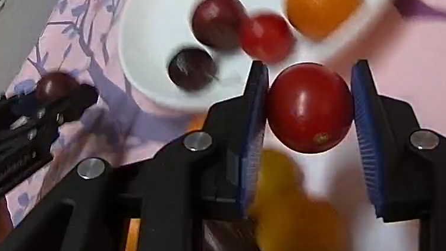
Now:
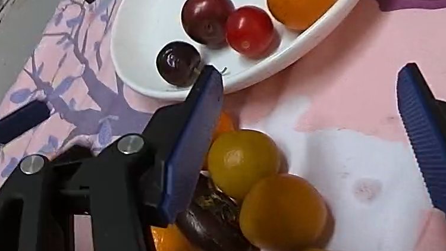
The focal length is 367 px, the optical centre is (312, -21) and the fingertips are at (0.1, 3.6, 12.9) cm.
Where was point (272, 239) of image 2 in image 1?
out of view
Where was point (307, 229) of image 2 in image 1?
[326, 246]
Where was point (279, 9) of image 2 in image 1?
[297, 16]
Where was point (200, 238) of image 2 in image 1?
[213, 250]
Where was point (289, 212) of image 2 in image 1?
[307, 229]
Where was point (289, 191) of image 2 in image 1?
[307, 208]
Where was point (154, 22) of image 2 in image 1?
[162, 19]
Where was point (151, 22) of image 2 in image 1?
[159, 19]
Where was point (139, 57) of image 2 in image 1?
[147, 56]
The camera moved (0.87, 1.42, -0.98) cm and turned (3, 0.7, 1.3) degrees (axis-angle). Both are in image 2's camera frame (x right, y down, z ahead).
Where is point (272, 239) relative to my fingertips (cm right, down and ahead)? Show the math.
Same point in image 1: out of view, so can't triangulate
Depth by eye ≈ 12.1 cm
Right of the camera ≈ -1.6 cm
Down from the camera ≈ 10.6 cm
Offset = (right, down, depth) − fingertips = (-1.6, 10.6, 12.1) − (0.1, 3.6, 12.9) = (-1.7, 7.0, -0.8) cm
Would the fingertips close on that exact spot? no
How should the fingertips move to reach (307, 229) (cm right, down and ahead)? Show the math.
Same point in image 1: (326, 246)
Lens distortion: too large to triangulate
Depth by eye ≈ 12.3 cm
Right of the camera ≈ -0.2 cm
Down from the camera ≈ 10.1 cm
Offset = (right, down, depth) − fingertips = (-0.2, 10.1, 12.3) − (0.1, 3.6, 12.9) = (-0.3, 6.5, -0.6) cm
Would the fingertips close on that exact spot? no
